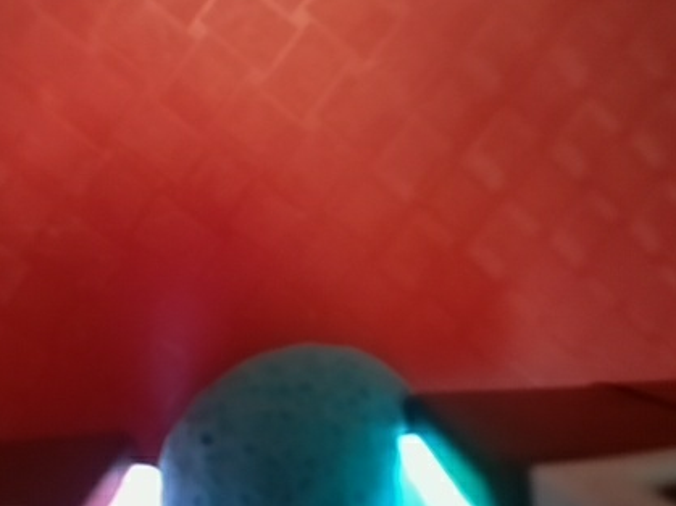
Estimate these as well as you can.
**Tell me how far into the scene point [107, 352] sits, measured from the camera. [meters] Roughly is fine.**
Depth: 0.07 meters.

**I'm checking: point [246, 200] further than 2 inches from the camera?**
yes

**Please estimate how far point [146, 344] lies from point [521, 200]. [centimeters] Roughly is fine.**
They're about 5 centimeters apart.

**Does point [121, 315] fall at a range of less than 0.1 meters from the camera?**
yes

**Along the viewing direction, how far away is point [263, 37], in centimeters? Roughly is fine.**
It's roughly 6 centimeters from the lens.

